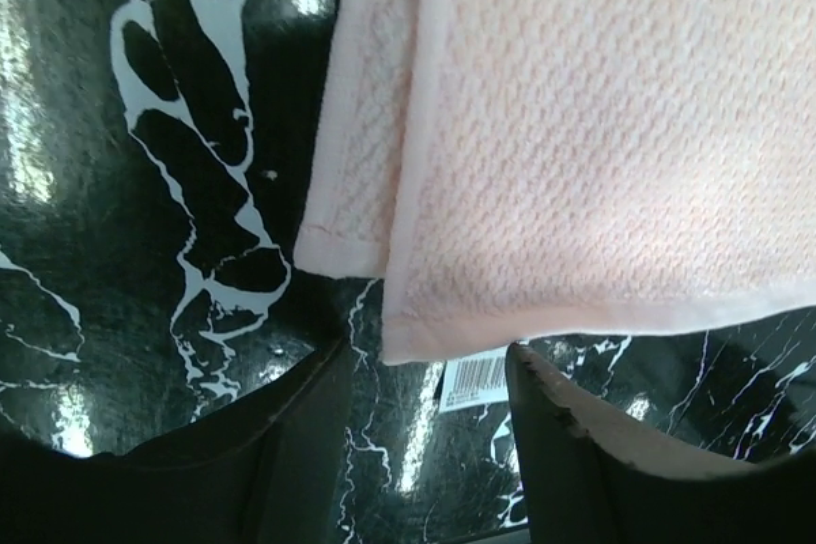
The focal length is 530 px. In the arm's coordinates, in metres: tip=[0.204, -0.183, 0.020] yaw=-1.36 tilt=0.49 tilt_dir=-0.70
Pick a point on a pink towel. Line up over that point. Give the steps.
Pink towel: at (615, 146)
Going straight down, the gripper lands at: (424, 354)
Error right in the picture ≈ 0.055 m
Error up in the picture ≈ 0.054 m
Picture right, in the arm's axes = (cos(yaw), sin(yaw)) = (cos(-1.36), sin(-1.36)) = (0.209, -0.978)
Picture up, in the arm's axes = (-sin(yaw), cos(yaw)) = (0.978, 0.209)
Move = error right × picture right + error up × picture up = 0.055 × (0.209, -0.978) + 0.054 × (0.978, 0.209) = (0.064, -0.043) m
Target = tip + move = (0.204, -0.183) + (0.064, -0.043) = (0.268, -0.226) m
Length of the move = √(0.064² + (-0.043)²) = 0.077 m
Lined up before the move (within 0.02 m)? 0.077 ≥ 0.02, so no
